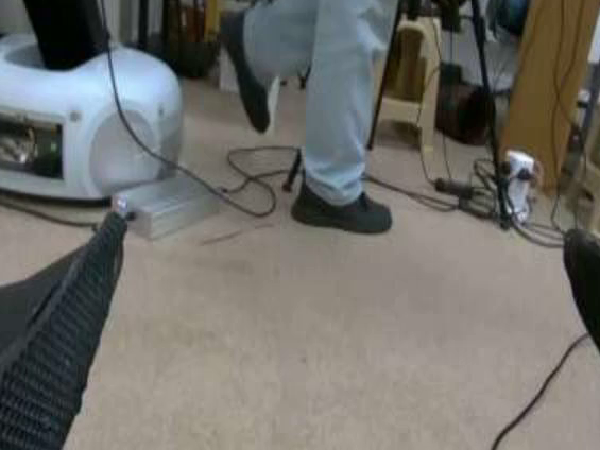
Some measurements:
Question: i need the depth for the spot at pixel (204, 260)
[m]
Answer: ~1.131 metres.

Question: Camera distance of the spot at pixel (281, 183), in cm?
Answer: ~161.2 centimetres.

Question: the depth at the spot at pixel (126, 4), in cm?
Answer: ~254.3 centimetres.

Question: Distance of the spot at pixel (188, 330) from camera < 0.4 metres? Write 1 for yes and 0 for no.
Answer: 0

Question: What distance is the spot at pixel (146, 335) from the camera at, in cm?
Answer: ~87.8 centimetres.

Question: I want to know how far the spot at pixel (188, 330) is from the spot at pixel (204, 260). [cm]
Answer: ~23.6 centimetres.

